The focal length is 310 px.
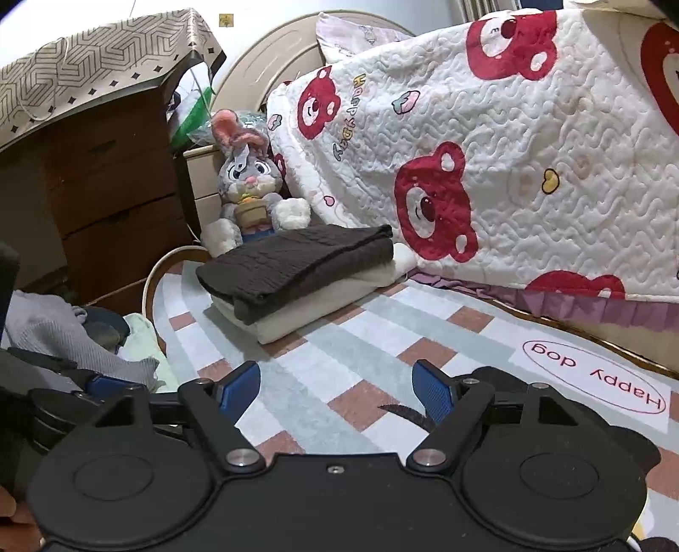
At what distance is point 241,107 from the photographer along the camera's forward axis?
112.6cm

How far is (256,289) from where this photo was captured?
468 millimetres

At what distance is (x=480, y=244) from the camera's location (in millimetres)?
551

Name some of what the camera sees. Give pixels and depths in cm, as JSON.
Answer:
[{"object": "plush rabbit", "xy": [249, 190], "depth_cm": 84.5}, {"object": "brown wooden dresser", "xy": [85, 190], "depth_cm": 54.9}]

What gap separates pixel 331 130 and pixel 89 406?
0.838 m

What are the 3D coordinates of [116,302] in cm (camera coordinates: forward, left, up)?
(66.1, 54.6, -1.7)

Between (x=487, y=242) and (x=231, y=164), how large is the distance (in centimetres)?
72.9

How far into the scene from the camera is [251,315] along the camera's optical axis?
467 mm

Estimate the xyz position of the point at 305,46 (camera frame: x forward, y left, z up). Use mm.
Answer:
(1168, 141, 1180)

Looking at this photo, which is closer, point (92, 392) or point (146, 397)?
point (146, 397)

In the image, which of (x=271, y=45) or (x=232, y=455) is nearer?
(x=232, y=455)

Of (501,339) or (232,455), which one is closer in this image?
(232,455)

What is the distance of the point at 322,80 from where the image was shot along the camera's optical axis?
0.791 metres

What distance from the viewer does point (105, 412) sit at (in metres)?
0.066

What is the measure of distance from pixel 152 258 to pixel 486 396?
80.7 centimetres

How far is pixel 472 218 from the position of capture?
0.546m

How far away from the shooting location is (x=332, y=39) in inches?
45.85

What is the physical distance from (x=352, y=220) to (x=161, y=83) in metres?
0.589
